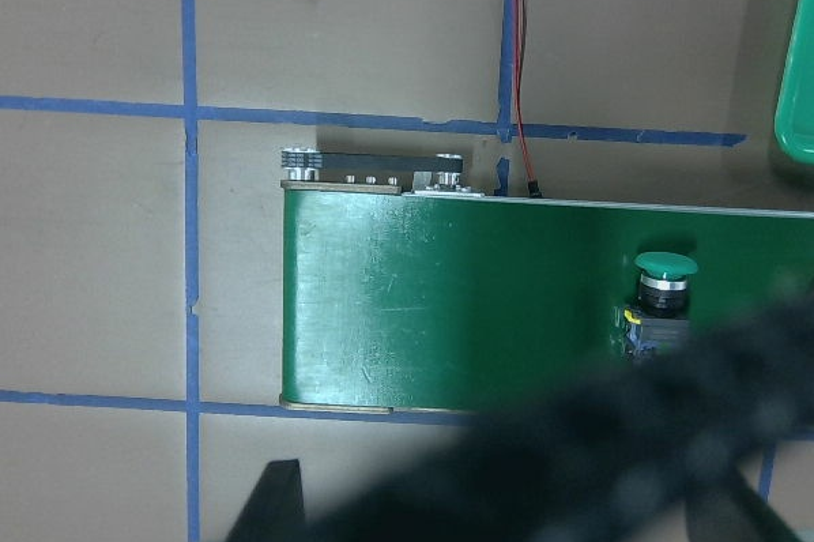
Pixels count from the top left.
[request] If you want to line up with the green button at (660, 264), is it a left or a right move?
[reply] Right.
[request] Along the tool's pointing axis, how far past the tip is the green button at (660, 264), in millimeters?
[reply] 252 millimeters.
